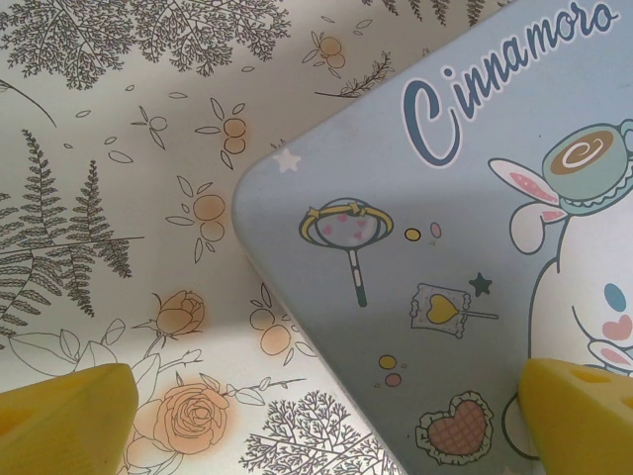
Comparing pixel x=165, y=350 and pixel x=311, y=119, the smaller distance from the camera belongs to pixel x=165, y=350.
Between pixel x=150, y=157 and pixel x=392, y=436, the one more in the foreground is pixel x=392, y=436.
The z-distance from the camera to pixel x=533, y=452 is 9.0 centimeters.
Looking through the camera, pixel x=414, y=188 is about 9.3 centimeters away.
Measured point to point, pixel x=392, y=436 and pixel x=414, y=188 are 5.8 centimeters apart.
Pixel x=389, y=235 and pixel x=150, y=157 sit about 11.5 centimeters from each other.
